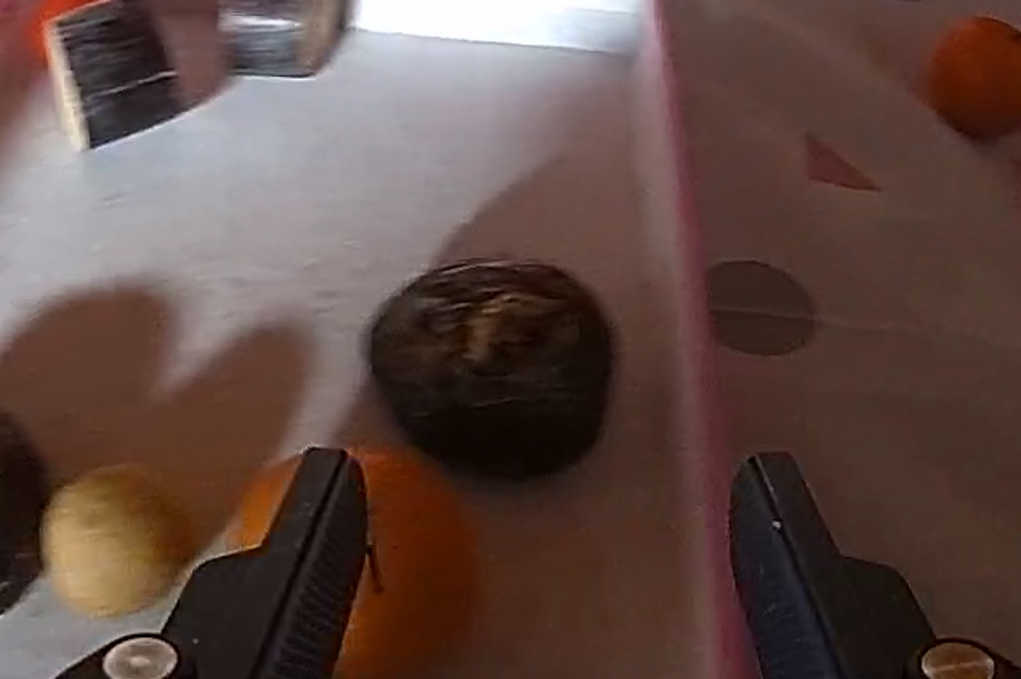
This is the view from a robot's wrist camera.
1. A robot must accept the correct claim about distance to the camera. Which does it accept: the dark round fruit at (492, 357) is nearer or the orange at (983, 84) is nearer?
the dark round fruit is nearer
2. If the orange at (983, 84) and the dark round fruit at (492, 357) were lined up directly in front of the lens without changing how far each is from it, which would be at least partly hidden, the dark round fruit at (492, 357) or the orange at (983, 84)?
the orange
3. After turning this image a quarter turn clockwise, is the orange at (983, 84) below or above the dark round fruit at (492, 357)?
below
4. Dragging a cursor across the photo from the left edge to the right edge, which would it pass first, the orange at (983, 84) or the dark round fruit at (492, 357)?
the dark round fruit
